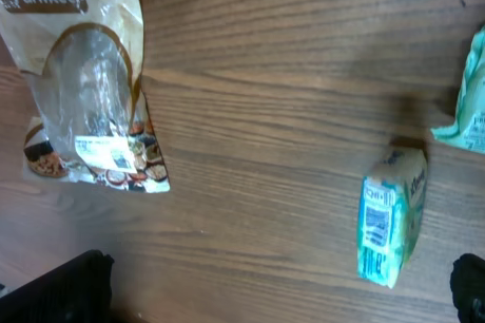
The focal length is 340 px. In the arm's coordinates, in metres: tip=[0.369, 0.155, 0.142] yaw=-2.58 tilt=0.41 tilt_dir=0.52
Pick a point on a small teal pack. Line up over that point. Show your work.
Small teal pack: at (394, 182)
Where the gripper would land: (383, 114)
Error right in the image ≈ 0.017 m
Error up in the image ≈ -0.020 m
Image right, in the arm's axes = (cos(yaw), sin(yaw)) = (cos(-2.58), sin(-2.58)) = (-0.846, -0.533)
Image up, in the arm's axes = (-sin(yaw), cos(yaw)) = (0.533, -0.846)
Move = error right * image right + error up * image up = 0.017 * (-0.846, -0.533) + (-0.020) * (0.533, -0.846) = (-0.025, 0.008) m
New position = tip + move = (0.369, 0.155) + (-0.025, 0.008) = (0.344, 0.163) m
Distance to move = sqrt((-0.025)^2 + 0.008^2) = 0.026 m
Lined up to begin with (within 0.02 m)? 0.026 >= 0.02, so no
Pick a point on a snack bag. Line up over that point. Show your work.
Snack bag: at (66, 13)
Where the gripper would land: (383, 114)
Error right in the image ≈ -0.253 m
Error up in the image ≈ 0.056 m
Image right, in the arm's axes = (cos(yaw), sin(yaw)) = (cos(-2.58), sin(-2.58)) = (-0.846, -0.533)
Image up, in the arm's axes = (-sin(yaw), cos(yaw)) = (0.533, -0.846)
Move = error right * image right + error up * image up = -0.253 * (-0.846, -0.533) + 0.056 * (0.533, -0.846) = (0.244, 0.087) m
New position = tip + move = (0.369, 0.155) + (0.244, 0.087) = (0.613, 0.242) m
Distance to move = sqrt(0.244^2 + 0.087^2) = 0.259 m
Lined up to begin with (within 0.02 m)? 0.259 >= 0.02, so no
